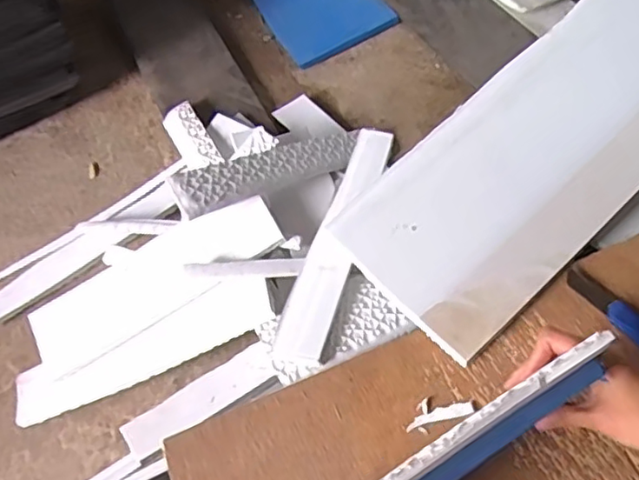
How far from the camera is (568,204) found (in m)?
0.60

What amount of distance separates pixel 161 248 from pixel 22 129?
1.109ft

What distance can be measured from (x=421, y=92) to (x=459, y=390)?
1.423ft

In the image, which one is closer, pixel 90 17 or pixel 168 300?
pixel 168 300

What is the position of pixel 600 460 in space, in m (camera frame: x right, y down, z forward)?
(0.230, 0.180, 0.485)

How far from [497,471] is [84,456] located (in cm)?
40.4

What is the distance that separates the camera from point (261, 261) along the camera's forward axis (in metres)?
0.62

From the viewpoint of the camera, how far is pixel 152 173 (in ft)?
2.64

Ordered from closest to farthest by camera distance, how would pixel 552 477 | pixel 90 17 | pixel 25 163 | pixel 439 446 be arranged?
pixel 439 446 < pixel 552 477 < pixel 25 163 < pixel 90 17

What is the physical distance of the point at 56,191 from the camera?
0.81 metres

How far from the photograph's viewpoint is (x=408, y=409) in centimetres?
52.3

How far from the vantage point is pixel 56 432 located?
2.108 feet

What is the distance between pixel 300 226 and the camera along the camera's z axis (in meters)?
0.69

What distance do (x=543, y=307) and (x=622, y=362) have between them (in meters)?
0.16

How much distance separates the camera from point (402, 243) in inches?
23.11

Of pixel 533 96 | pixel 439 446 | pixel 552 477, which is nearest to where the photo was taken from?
pixel 439 446

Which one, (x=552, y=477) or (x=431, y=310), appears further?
(x=431, y=310)

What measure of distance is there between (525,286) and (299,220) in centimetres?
25.9

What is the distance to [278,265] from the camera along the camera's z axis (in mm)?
626

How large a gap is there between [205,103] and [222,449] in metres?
0.47

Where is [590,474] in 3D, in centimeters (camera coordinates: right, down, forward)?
(22.0, 19.0, 48.2)

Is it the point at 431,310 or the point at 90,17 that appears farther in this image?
the point at 90,17

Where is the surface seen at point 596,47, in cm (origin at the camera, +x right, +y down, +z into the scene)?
(30.9, -21.4, 66.0)
